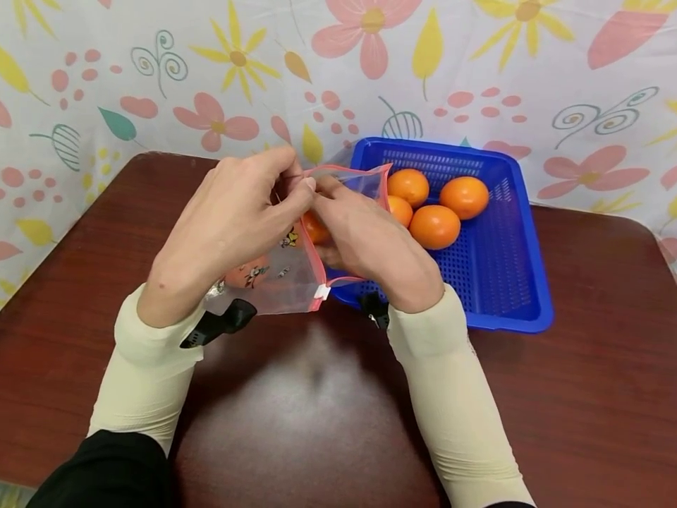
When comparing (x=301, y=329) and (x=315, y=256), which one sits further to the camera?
(x=301, y=329)

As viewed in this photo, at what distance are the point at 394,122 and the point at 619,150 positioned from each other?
13.08 inches

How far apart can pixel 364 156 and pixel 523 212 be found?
257 millimetres

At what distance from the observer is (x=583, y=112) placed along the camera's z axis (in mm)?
464

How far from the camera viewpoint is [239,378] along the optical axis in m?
0.43

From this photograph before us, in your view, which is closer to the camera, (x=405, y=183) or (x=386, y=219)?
(x=386, y=219)

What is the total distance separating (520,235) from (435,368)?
0.892 ft

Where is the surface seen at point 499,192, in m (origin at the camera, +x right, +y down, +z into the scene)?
(0.261, -0.111, 0.557)

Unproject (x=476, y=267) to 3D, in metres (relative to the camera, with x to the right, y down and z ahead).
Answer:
(0.218, 0.024, 0.541)

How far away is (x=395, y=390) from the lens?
43.9cm

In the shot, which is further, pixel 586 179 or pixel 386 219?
pixel 586 179

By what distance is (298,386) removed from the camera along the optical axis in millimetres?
427

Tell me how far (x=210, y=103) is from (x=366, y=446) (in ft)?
1.99

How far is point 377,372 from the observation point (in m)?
0.45

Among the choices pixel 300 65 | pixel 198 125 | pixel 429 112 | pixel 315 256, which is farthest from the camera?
pixel 198 125

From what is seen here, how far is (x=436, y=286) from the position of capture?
0.975 ft

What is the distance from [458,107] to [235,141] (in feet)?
1.28

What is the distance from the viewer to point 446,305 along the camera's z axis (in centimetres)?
30.3

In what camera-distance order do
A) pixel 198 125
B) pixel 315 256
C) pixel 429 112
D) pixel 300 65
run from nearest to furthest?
pixel 315 256 < pixel 300 65 < pixel 429 112 < pixel 198 125

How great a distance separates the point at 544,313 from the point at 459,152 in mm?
323

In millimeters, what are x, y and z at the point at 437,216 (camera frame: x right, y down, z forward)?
(152, -65, 524)

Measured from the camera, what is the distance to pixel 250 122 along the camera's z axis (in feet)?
1.89

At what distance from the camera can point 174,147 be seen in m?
0.67
